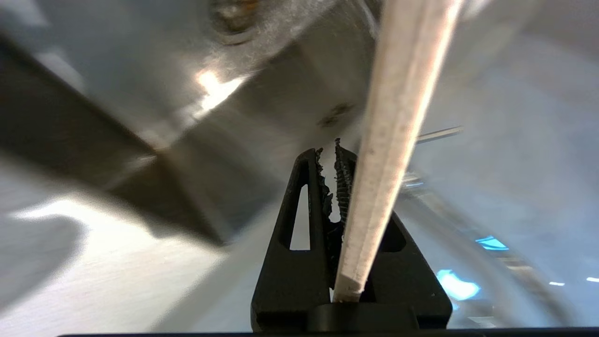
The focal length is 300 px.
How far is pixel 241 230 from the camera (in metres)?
0.425

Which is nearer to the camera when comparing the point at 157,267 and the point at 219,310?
the point at 157,267

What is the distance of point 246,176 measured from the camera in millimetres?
458

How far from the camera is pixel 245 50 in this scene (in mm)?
470

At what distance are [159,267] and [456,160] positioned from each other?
1.539ft

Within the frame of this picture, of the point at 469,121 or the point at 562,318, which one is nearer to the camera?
the point at 562,318

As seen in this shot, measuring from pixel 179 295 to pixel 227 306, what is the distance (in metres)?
0.114

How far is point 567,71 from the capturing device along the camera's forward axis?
533 mm

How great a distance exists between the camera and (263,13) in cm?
45.2

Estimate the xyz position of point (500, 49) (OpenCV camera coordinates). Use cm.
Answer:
(38.4, -23.1, 57.3)

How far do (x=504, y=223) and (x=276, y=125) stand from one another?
38.4 cm

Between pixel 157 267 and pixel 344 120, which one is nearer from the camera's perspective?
pixel 157 267

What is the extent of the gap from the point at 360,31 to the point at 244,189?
331mm

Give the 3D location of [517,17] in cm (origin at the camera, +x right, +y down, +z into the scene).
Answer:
(42.0, -29.6, 57.6)

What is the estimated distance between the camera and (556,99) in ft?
1.699

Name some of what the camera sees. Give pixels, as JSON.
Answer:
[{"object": "board", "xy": [393, 140]}]

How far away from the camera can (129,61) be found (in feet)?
1.181

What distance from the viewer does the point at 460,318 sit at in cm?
42.2
